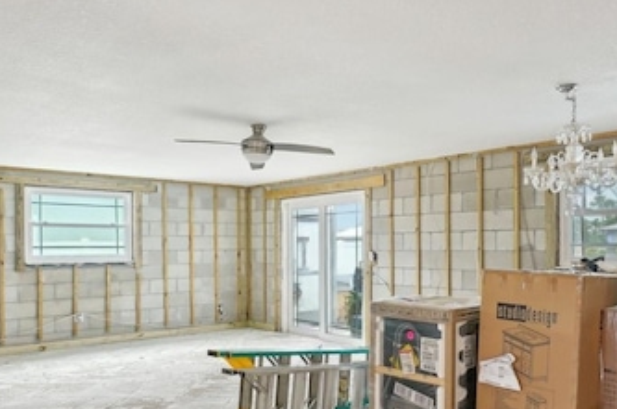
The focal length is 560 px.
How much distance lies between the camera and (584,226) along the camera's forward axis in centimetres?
509

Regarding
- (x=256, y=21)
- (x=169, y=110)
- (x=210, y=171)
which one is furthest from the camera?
(x=210, y=171)

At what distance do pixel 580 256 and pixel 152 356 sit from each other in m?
4.87

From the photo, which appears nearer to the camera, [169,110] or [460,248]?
[169,110]

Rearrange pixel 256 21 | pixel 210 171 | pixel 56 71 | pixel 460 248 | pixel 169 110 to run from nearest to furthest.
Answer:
pixel 256 21 < pixel 56 71 < pixel 169 110 < pixel 460 248 < pixel 210 171

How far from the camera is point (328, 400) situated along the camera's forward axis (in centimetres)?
395

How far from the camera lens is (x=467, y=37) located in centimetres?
278

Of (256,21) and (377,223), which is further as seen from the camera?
(377,223)

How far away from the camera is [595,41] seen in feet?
9.18

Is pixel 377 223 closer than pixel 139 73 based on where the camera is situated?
No

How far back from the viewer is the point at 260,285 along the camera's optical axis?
8.87 meters

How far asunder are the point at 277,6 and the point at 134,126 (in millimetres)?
2740

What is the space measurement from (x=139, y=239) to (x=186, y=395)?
141 inches

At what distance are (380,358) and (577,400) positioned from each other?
131 centimetres

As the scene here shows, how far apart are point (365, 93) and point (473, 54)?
36.8 inches

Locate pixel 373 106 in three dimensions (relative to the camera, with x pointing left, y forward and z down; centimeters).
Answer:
(-48, 413, -71)

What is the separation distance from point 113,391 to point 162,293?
3144 millimetres

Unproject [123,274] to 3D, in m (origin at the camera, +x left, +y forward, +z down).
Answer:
(2.57, 7.89, 1.01)

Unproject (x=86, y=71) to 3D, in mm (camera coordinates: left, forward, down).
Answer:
(1290, 3404, -767)

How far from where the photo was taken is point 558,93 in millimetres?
3700

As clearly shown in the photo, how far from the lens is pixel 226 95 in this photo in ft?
12.7

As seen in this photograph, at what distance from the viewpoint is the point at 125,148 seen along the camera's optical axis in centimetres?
588

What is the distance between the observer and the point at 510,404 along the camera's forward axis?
3303 millimetres
